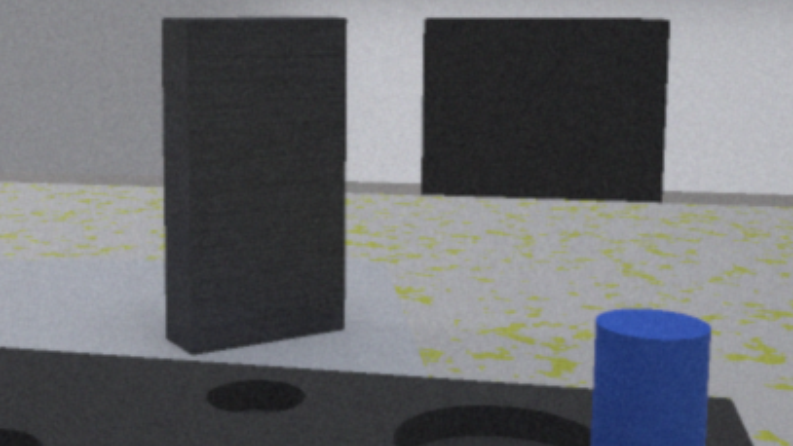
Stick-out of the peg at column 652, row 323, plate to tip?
1.0 inches
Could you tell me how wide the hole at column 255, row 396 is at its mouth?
0.6 inches
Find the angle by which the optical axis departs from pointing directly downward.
79°
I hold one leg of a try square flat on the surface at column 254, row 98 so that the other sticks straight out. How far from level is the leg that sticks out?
0°
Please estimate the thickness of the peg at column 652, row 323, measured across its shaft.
0.4 inches
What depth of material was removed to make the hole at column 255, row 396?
0.2 inches
